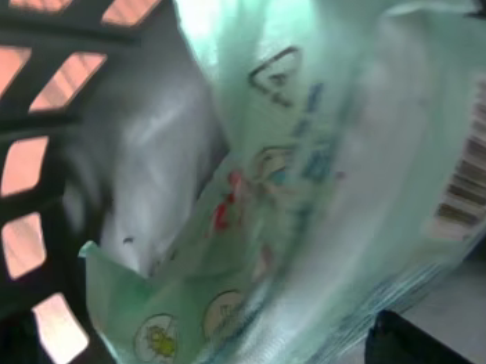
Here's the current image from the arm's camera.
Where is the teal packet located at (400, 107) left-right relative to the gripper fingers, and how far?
3.3 cm to the right
